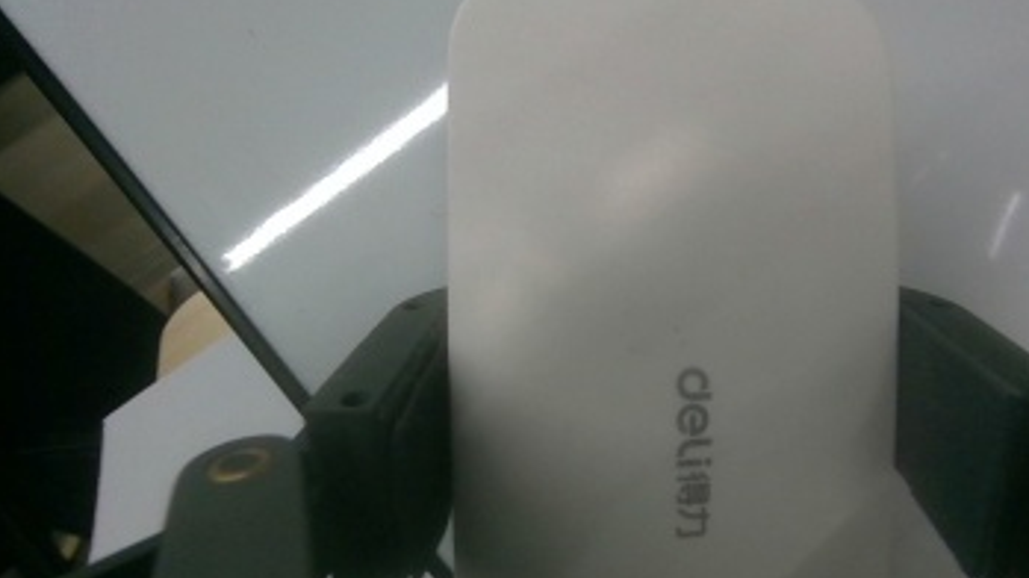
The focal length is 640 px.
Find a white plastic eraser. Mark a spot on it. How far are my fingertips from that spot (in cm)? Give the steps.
Where the fingertips would meet: pixel (662, 331), depth ~ 11.4 cm
White plastic eraser: pixel (673, 222), depth ~ 7.8 cm
Forward = object depth - fingertip depth = 7.8 - 11.4 = -3.6 cm
Right of the fingertips ~ -0.2 cm
Down from the fingertips ~ -1.6 cm
Straight-line distance = sqrt(forward**2 + right**2 + down**2) = sqrt((-3.6)**2 + (-0.2)**2 + (-1.6)**2) = 3.9 cm
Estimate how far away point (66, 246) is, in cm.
98.2
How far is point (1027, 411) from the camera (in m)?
0.061
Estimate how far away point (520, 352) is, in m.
0.077
